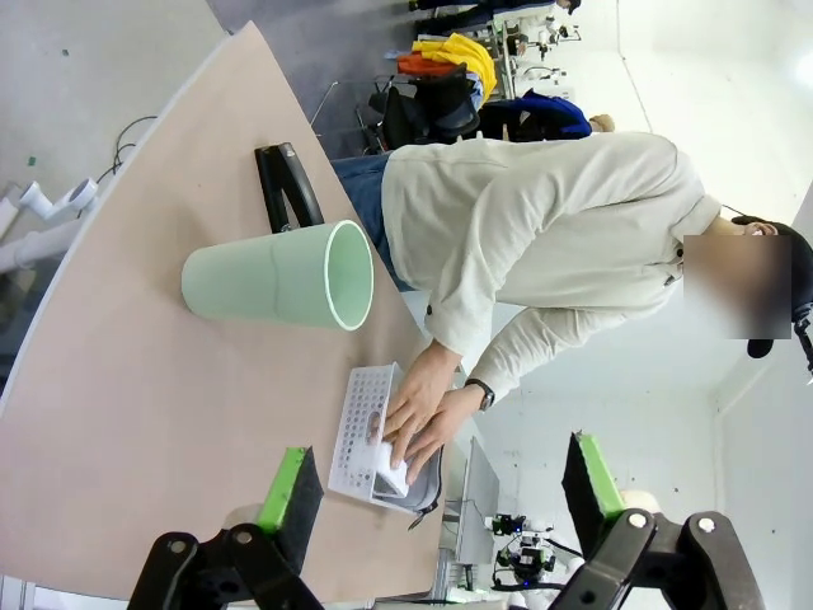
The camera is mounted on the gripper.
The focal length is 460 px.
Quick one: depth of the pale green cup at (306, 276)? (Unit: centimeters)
32.5 cm

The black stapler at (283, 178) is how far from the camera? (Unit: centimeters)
48.2 cm

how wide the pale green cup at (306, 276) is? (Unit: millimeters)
69 mm

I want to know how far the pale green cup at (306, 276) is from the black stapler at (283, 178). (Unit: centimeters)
21.5 cm

